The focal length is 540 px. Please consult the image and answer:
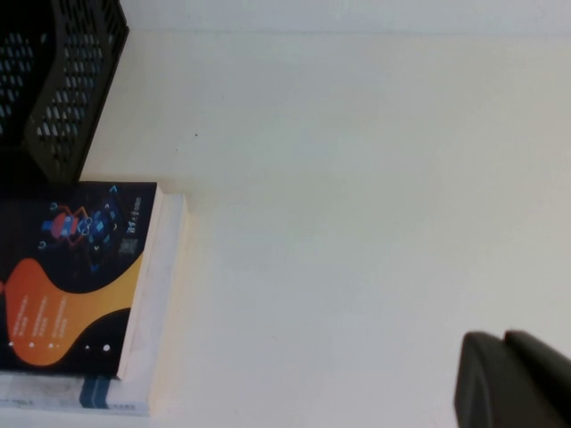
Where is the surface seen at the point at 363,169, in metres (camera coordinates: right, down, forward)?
(0.079, -0.055, 0.535)

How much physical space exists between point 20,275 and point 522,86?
1.706 feet

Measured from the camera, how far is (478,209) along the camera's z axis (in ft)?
1.659

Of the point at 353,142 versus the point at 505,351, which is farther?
the point at 353,142

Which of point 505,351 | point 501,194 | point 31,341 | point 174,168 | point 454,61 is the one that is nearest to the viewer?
point 505,351

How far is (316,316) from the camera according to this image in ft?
1.512

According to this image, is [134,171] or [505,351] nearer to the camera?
[505,351]

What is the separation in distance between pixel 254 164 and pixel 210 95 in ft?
0.354

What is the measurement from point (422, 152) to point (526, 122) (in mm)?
113

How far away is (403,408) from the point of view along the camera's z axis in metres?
0.419

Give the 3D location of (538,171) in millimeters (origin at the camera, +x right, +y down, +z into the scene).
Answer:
(244, -52, 523)

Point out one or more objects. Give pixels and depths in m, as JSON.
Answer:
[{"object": "stand", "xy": [71, 80], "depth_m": 0.528}]

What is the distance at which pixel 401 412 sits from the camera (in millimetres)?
418

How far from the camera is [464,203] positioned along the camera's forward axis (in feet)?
1.670

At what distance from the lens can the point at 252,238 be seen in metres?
0.503

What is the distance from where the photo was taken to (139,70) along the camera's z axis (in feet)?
2.032

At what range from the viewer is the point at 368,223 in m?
0.504

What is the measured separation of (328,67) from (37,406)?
0.439 m
